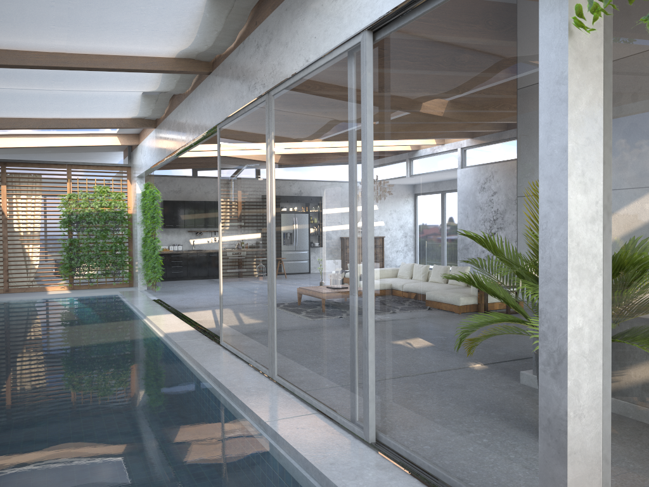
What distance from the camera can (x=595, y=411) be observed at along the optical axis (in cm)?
235

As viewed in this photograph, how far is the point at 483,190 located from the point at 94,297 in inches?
462

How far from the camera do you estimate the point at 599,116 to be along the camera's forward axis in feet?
7.64

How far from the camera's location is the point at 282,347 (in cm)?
514

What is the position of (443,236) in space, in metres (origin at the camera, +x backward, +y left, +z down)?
(-3.13, -0.66, -0.04)

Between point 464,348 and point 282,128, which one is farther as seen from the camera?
point 282,128

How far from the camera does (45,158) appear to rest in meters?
13.5

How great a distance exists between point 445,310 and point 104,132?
37.6 ft

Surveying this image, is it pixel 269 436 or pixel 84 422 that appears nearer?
pixel 269 436

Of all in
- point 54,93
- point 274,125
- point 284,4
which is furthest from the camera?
point 54,93

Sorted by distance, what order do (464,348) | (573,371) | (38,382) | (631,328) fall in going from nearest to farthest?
1. (573,371)
2. (631,328)
3. (464,348)
4. (38,382)

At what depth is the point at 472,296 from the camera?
2.92m

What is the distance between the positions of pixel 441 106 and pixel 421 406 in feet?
5.74

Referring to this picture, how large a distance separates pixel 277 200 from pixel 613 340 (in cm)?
329

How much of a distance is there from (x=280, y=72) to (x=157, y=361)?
3.54m

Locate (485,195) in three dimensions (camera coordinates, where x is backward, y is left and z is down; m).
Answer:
(-2.82, -0.81, -0.24)

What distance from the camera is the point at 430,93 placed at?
3.21m

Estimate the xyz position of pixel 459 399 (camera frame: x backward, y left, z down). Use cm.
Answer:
(-303, -73, 84)

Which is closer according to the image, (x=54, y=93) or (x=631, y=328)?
(x=631, y=328)

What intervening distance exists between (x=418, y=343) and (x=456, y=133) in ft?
4.09

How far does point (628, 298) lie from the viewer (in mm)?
2514

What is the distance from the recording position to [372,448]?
3.65 m

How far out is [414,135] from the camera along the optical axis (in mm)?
3364
